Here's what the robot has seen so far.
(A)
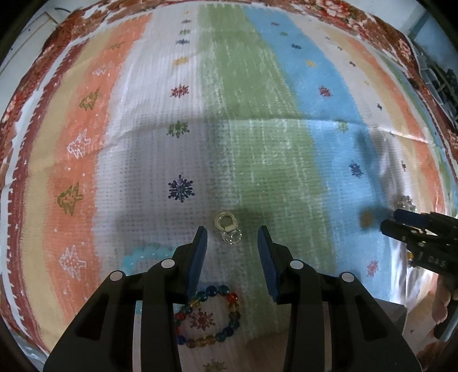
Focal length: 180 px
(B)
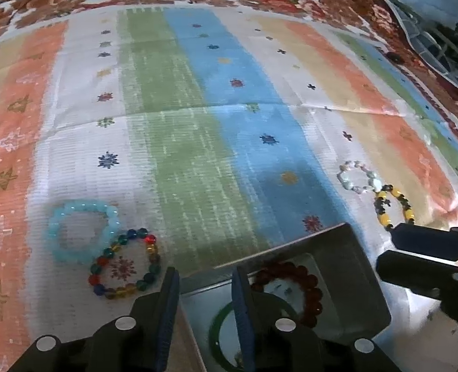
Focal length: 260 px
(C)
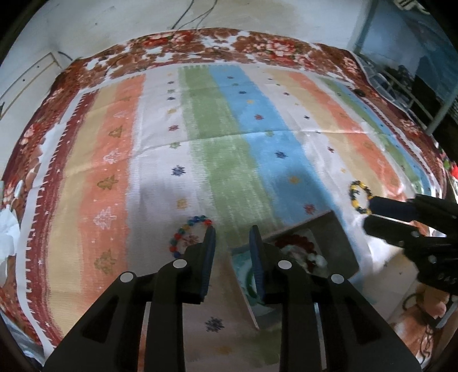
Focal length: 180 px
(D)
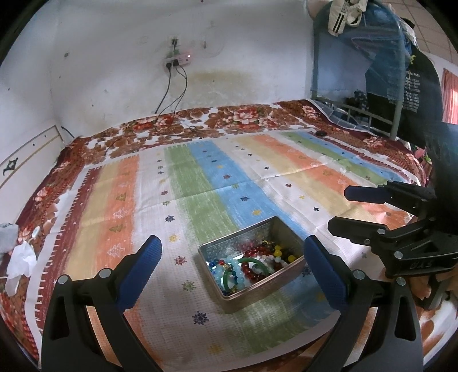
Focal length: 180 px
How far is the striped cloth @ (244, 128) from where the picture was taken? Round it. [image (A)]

Roughly 17 centimeters

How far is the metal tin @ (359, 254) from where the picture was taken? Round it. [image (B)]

Roughly 19 centimeters

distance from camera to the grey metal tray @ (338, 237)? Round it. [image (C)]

Roughly 19 centimeters

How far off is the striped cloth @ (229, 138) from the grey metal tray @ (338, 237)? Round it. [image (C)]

Roughly 26 centimeters

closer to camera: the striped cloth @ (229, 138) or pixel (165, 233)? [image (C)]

Pixel (165, 233)

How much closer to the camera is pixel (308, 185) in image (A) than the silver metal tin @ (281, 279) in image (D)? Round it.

6 centimeters

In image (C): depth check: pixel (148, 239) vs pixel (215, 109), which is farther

Pixel (215, 109)

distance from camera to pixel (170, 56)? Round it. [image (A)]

Roughly 19 centimeters

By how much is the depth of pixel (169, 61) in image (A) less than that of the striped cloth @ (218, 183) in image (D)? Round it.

33 centimeters

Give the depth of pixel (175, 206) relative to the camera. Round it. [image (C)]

Roughly 25 centimeters

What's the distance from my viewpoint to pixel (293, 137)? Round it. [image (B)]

Roughly 35 centimeters

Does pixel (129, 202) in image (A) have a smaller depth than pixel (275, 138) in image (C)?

Yes

